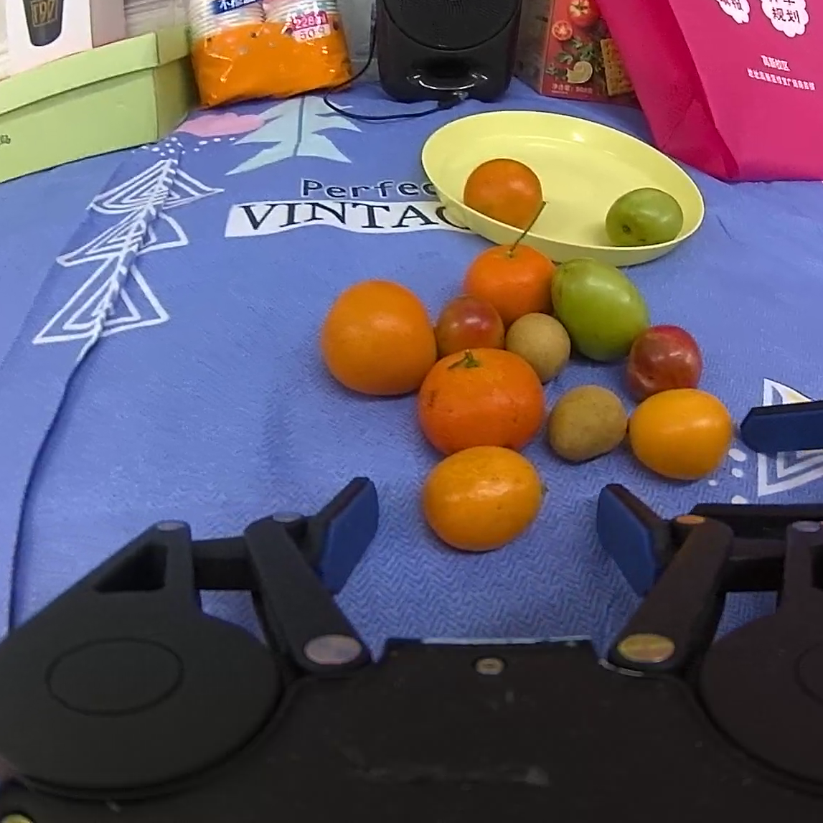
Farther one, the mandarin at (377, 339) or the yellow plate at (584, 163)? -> The yellow plate.
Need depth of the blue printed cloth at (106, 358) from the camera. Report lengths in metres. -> 0.189 metres.
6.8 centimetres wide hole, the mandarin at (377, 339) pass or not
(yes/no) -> Yes.
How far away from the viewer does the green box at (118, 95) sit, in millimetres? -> 309 millimetres.
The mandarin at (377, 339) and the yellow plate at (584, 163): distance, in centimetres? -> 26.1 centimetres.
